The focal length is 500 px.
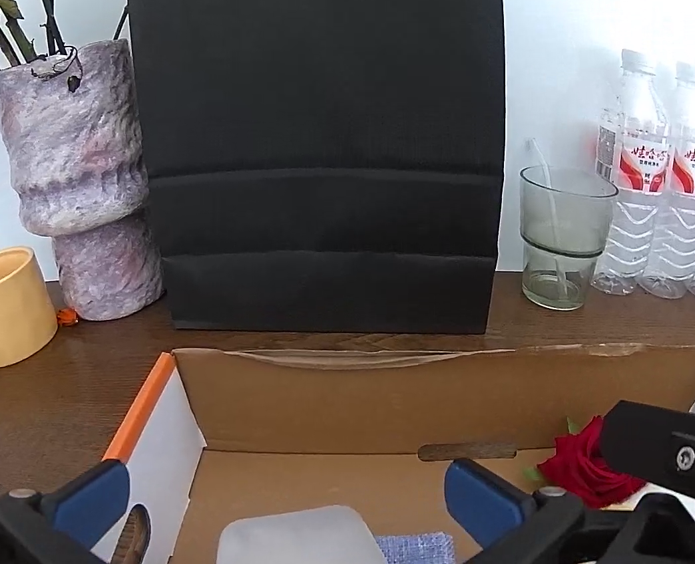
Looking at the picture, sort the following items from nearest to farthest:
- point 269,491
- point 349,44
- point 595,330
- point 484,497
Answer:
1. point 484,497
2. point 269,491
3. point 349,44
4. point 595,330

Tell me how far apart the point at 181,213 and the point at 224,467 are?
19.3 centimetres

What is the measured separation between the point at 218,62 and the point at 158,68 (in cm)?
4.4

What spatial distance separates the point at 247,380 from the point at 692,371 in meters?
0.264

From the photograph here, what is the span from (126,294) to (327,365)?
24.9 centimetres

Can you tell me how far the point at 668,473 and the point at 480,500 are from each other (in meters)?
0.048

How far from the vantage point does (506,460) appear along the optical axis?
0.863 feet

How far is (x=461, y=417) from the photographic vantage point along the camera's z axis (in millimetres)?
259

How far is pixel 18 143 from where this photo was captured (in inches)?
12.66

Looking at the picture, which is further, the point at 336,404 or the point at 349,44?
the point at 349,44

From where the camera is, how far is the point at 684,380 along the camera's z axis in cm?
24.8

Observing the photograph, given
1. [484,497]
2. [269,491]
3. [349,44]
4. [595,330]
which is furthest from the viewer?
[595,330]

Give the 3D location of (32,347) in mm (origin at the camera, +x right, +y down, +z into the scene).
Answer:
(-274, 52, 369)

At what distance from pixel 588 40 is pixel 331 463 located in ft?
1.341

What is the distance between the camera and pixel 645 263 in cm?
41.7

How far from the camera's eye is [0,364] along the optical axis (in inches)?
13.86

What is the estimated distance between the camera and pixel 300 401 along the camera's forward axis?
0.256 metres

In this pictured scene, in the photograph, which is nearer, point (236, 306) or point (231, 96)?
point (231, 96)

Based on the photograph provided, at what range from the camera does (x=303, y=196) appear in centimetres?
34.7

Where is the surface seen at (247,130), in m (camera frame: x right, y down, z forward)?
(-0.067, -0.106, 0.329)

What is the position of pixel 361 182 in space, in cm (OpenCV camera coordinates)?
(1.0, -6.9, 33.9)

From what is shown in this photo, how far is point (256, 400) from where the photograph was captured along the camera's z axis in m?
0.256
